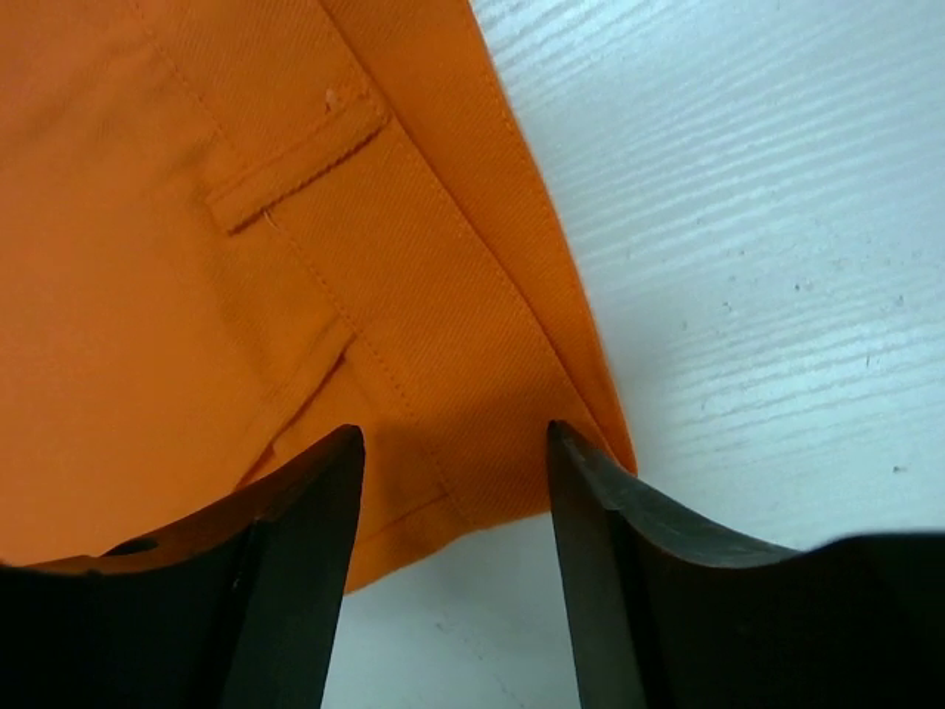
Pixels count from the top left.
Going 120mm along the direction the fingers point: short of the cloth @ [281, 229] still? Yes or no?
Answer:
no
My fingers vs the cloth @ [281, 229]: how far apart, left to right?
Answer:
That's 49mm to the left.
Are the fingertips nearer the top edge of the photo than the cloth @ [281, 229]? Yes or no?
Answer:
No.
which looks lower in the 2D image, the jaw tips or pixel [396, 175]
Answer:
In the 2D image, the jaw tips appear lower than pixel [396, 175].
